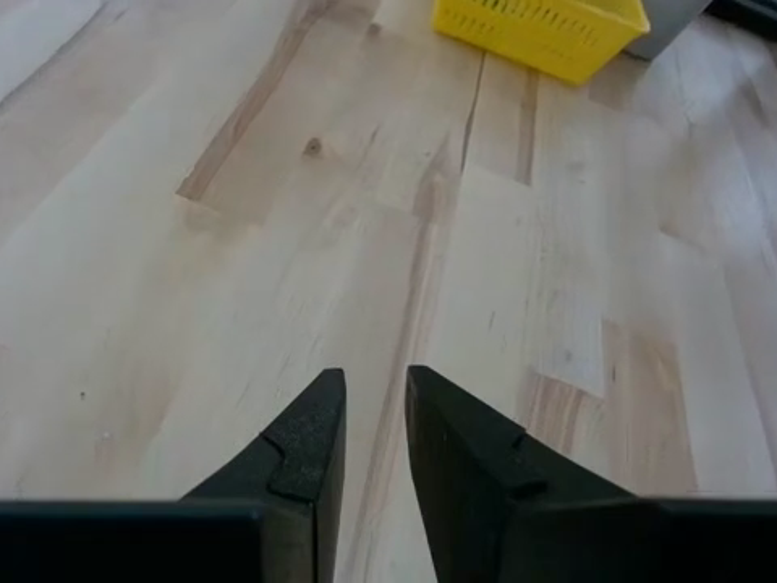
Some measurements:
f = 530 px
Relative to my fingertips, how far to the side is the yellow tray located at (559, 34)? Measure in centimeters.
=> 15.4 cm right.
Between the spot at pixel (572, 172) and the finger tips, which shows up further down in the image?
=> The finger tips.
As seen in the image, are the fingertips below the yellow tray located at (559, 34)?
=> Yes.
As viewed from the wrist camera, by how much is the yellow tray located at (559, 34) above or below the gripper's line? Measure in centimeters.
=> 10.5 cm up.
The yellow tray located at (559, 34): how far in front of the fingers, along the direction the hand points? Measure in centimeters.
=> 31.7 cm.
